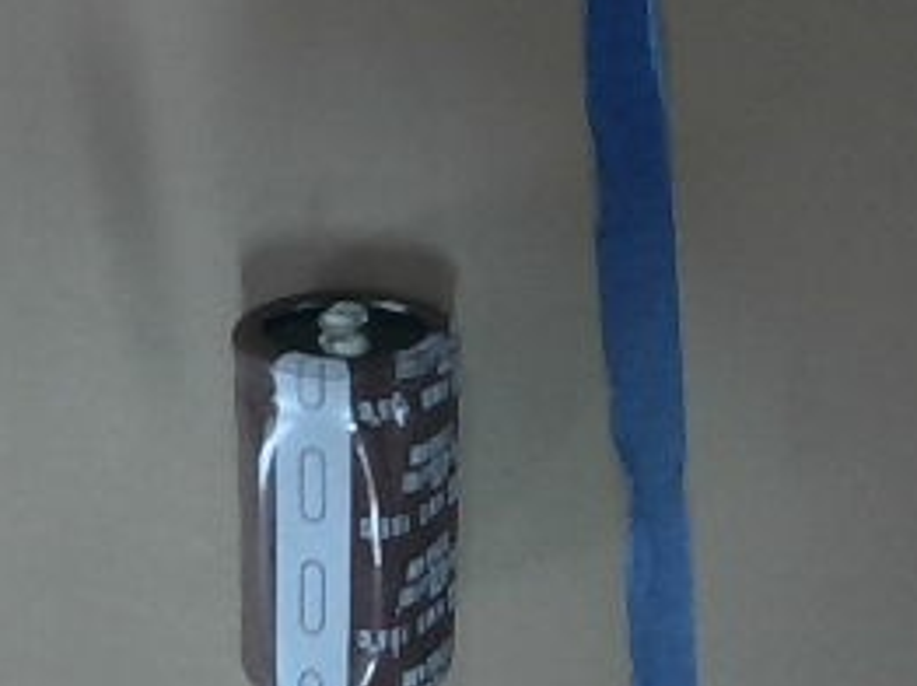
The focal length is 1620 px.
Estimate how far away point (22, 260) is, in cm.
22.9
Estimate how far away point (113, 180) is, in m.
0.225
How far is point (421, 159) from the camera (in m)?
0.223
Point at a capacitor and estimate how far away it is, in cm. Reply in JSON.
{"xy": [355, 505], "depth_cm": 20.6}
